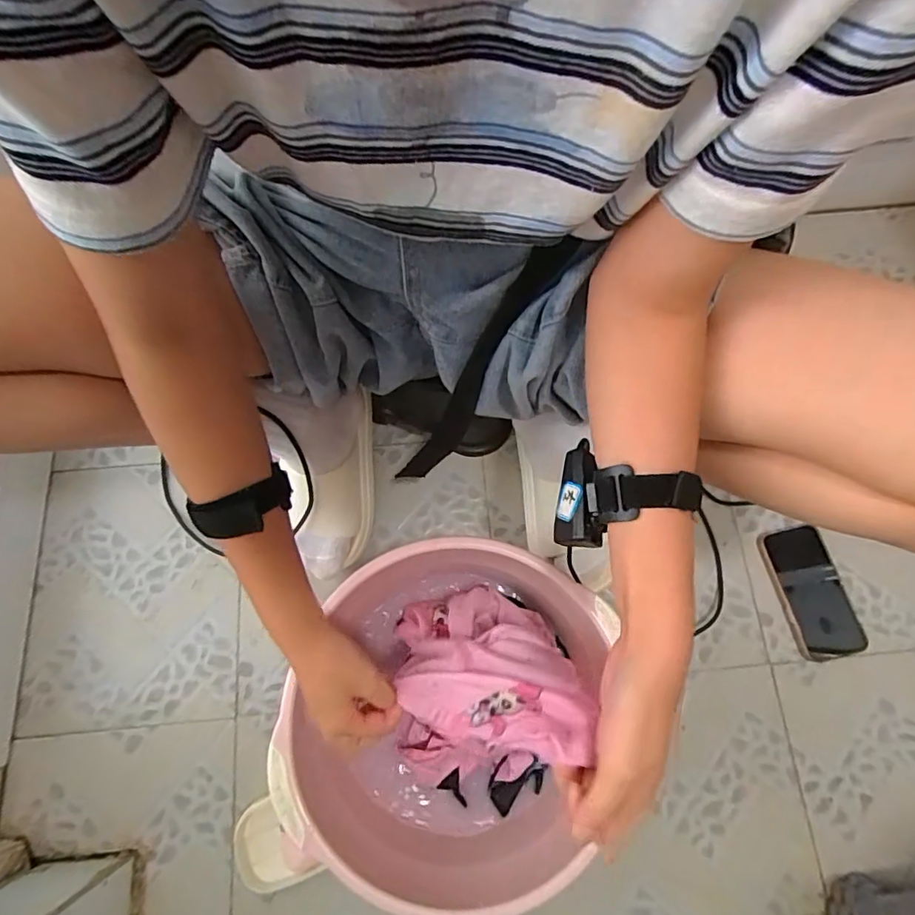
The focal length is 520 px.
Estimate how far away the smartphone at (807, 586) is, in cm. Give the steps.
Opposite edges: (787, 529), (838, 658)
True span across the view ≈ 16.2 cm
Apparent span = √((838 - 787)² + (658 - 529)²) = 139 px
Distance = focal length · true span / apparent span = 520 · 16.2 / 139 = 60.6 cm
